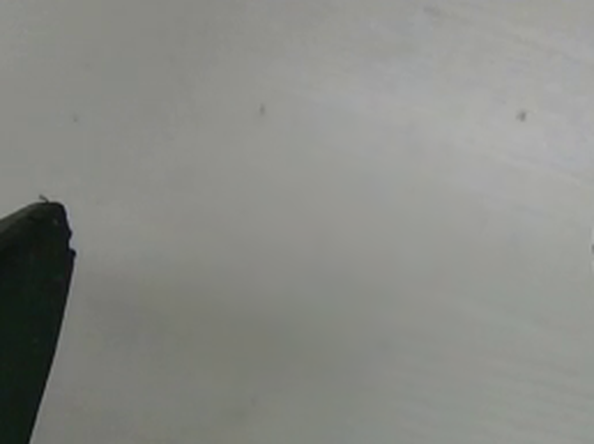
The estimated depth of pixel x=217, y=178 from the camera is 30.1 cm.
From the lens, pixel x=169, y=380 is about 30.3 cm away.
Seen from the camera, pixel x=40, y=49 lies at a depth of 29.8 cm.
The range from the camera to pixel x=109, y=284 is 30.1 cm.
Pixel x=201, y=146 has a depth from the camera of 30.0 cm.
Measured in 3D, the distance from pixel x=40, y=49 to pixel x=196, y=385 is 12.0 cm.
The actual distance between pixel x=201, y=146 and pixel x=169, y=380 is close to 7.6 cm.
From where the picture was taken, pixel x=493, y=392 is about 30.5 cm away.
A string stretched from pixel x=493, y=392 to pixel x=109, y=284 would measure 13.0 cm.
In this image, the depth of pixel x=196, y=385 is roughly 30.3 cm.
